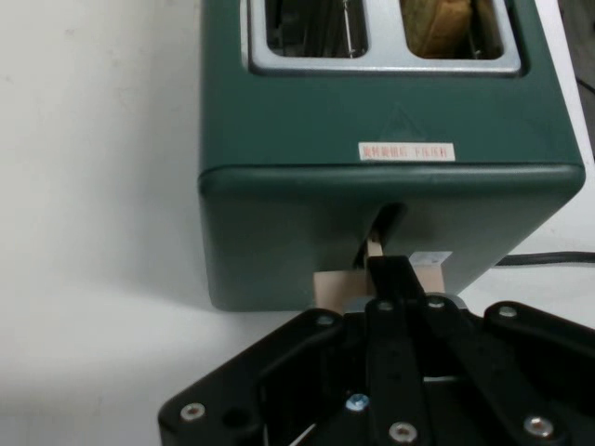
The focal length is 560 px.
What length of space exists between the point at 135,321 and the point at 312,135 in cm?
17.6

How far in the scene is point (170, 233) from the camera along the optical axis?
1.059 feet

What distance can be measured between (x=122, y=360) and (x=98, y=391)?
18mm

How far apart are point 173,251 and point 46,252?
0.068 metres

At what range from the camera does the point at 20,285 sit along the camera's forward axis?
11.90 inches

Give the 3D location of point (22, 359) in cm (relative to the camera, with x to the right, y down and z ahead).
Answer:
(-13.9, 6.9, 28.7)

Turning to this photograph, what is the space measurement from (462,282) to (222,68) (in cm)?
15.6

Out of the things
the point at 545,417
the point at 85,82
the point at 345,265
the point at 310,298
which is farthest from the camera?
the point at 85,82

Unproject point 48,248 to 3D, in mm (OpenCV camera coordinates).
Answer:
(-137, 14, 312)

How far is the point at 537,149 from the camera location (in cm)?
18.0

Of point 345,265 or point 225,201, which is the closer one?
point 225,201

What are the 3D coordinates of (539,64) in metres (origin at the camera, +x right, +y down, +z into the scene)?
(0.083, -0.054, 0.194)

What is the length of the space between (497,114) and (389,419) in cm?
12.0

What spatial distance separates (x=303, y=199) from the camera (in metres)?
0.174

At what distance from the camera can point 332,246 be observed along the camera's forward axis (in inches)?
8.39

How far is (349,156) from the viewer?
0.561ft

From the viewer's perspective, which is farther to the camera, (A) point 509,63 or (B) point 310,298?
(B) point 310,298

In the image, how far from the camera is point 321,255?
0.221m

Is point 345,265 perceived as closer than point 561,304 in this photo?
Yes

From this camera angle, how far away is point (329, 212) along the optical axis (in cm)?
18.3

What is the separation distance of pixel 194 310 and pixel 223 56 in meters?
0.163

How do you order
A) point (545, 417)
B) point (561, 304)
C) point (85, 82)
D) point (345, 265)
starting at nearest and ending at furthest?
point (545, 417) → point (345, 265) → point (561, 304) → point (85, 82)

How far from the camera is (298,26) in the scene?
30.9 centimetres
